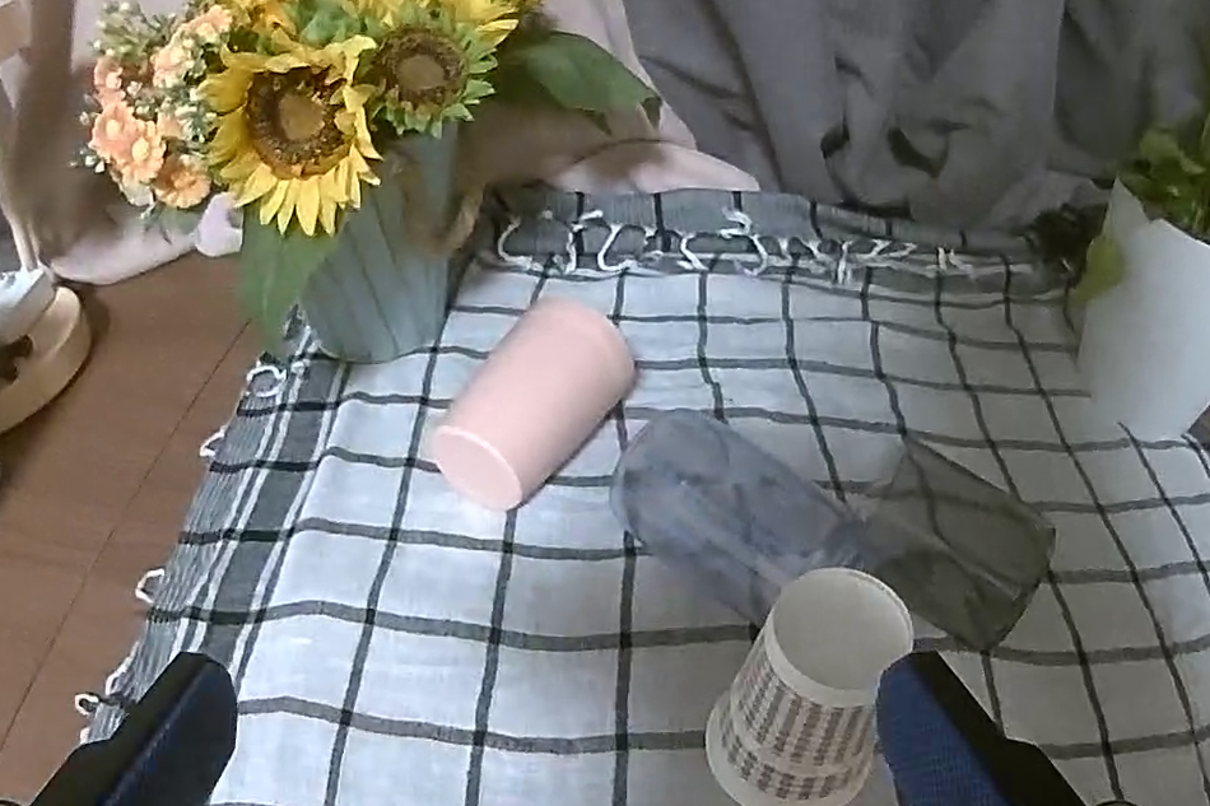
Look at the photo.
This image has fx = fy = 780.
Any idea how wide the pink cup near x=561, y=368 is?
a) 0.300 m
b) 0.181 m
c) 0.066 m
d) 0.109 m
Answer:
c)
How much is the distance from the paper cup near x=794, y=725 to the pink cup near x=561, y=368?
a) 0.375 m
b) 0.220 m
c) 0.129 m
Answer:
b)
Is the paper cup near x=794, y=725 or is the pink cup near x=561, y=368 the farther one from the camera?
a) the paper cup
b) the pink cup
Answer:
b)
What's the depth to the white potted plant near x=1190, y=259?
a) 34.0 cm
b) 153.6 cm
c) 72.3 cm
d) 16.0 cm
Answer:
a)
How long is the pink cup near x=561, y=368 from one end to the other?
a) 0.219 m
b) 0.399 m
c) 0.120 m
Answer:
c)
